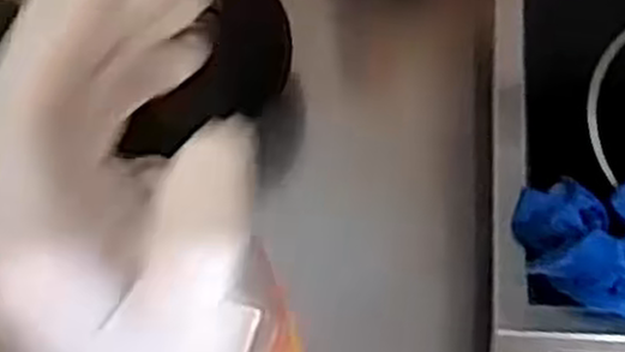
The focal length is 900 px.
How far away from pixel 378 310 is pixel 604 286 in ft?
1.377

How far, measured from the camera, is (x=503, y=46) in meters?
0.708

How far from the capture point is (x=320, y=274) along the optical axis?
0.956 metres

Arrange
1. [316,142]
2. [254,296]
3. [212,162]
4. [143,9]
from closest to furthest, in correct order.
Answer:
[212,162] < [143,9] < [254,296] < [316,142]

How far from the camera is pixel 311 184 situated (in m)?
0.917

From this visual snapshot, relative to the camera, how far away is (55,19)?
8.61 inches

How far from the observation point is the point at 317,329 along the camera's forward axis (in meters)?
0.964

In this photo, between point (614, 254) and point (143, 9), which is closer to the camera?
point (143, 9)

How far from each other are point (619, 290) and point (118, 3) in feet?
1.501

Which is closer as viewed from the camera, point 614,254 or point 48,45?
point 48,45

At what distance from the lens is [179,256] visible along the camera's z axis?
0.731 ft

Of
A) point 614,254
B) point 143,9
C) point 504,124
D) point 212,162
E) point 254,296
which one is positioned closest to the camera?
point 212,162

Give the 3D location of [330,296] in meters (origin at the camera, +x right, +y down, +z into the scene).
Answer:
(0.020, 0.127, 0.967)

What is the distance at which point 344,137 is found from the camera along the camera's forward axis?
925 mm

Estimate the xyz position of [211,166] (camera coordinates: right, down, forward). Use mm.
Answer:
(-23, -2, 216)

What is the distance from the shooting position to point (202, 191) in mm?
217

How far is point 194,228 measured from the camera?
22.1 centimetres

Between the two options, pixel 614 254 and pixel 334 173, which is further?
pixel 334 173

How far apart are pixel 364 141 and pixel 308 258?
0.134 m

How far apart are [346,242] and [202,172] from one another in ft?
2.464

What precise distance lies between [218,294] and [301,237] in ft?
2.303

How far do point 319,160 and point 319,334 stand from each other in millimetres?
190

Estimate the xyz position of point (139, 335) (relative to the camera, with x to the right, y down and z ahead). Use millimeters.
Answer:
(-42, 39, 228)
